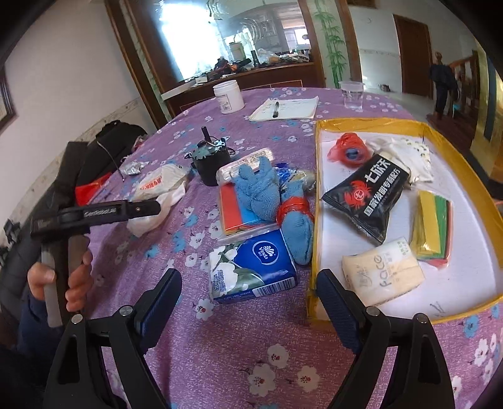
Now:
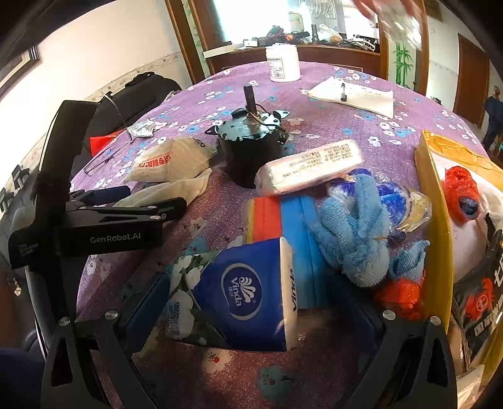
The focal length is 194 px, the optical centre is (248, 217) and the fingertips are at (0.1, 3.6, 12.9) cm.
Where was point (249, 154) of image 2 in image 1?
[211, 165]
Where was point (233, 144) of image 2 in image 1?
[201, 161]
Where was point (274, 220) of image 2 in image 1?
[231, 195]
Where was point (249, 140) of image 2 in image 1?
[209, 156]
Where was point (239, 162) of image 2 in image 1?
[206, 171]
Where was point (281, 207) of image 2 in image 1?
[234, 188]
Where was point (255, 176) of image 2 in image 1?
[217, 177]
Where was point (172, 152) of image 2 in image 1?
[162, 175]
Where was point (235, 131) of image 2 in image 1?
[201, 154]
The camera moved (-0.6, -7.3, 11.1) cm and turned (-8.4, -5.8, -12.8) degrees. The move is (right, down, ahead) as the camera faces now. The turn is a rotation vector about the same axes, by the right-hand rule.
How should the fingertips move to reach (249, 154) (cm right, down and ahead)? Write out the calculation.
In image 1: (211, 165)
Lens distortion: too large to triangulate
Estimated depth: about 15.3 cm
Right of the camera: about 0.1 cm
Down from the camera: about -5.2 cm
From the fingertips = (right, down, depth) - fingertips = (0.1, -5.2, 15.3) - (0.1, 3.6, 12.9) = (0.0, -8.8, 2.4) cm
Between the fingers? no
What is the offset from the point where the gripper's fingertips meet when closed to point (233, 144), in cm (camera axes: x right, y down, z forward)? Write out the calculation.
In image 1: (201, 161)
Lens distortion: too large to triangulate
Estimated depth: about 14.9 cm
Right of the camera: about -1.2 cm
Down from the camera: about -5.9 cm
From the fingertips = (right, down, depth) - fingertips = (-1.2, -5.9, 14.9) - (0.1, 3.6, 12.9) = (-1.3, -9.5, 2.0) cm
Between the fingers? no
